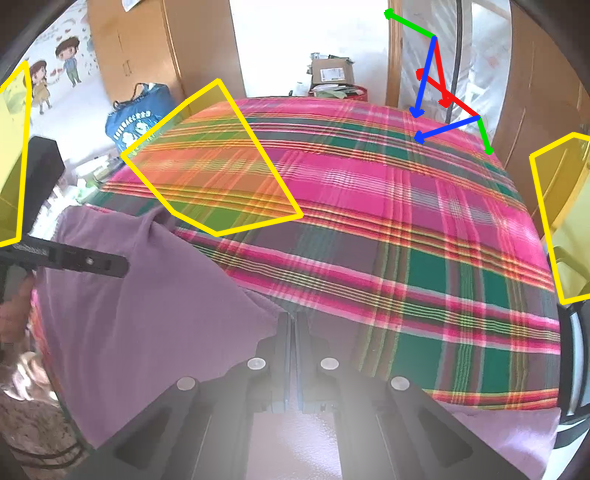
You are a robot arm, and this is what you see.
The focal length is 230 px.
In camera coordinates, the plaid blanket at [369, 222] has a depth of 20.1 centimeters.
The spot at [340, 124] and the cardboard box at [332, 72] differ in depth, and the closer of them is the spot at [340, 124].
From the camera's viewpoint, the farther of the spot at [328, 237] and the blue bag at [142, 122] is the blue bag at [142, 122].
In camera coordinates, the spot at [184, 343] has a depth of 12.8 centimeters.
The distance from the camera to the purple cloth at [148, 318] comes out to 13.6 centimeters.
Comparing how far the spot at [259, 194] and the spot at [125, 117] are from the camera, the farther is the spot at [125, 117].
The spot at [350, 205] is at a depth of 21.6 centimeters.
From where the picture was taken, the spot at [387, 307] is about 15.3 centimeters away.
